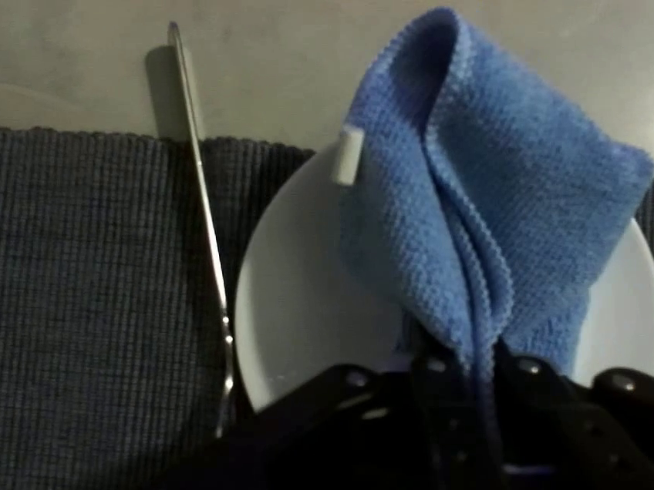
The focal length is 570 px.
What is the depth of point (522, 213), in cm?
14.6
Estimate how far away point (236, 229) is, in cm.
19.2
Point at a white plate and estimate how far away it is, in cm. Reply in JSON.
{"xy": [312, 322], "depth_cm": 18.7}
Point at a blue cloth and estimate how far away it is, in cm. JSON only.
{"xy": [491, 201], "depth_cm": 14.5}
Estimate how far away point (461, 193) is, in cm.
14.0
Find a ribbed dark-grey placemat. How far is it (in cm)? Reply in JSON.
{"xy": [42, 367], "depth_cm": 19.3}
